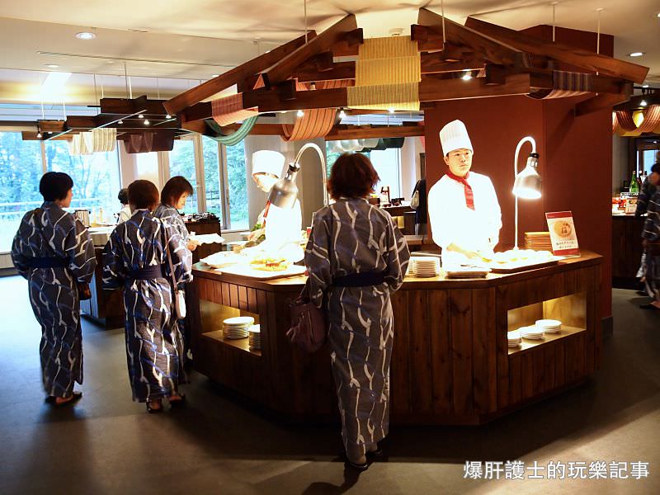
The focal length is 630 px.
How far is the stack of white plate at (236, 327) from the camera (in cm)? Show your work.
Edges: (222, 323), (254, 323)
Actual size ≈ 23.0 cm
Apparent size = 254 - 222 = 32 px
Depth = focal length × actual size / apparent size = 630 × 23.0 / 32 = 452.8 cm
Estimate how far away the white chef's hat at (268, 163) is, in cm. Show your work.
Edges: (251, 163), (284, 163)
Actual size ≈ 29.1 cm
Apparent size = 284 - 251 = 33 px
Depth = focal length × actual size / apparent size = 630 × 29.1 / 33 = 555.5 cm
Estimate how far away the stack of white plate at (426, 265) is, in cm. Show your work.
Edges: (409, 265), (440, 265)
Actual size ≈ 18.9 cm
Apparent size = 440 - 409 = 31 px
Depth = focal length × actual size / apparent size = 630 × 18.9 / 31 = 384.1 cm
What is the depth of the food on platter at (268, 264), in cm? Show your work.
Edges: (249, 264), (291, 264)
Actual size ≈ 28.6 cm
Apparent size = 291 - 249 = 42 px
Depth = focal length × actual size / apparent size = 630 × 28.6 / 42 = 429.0 cm
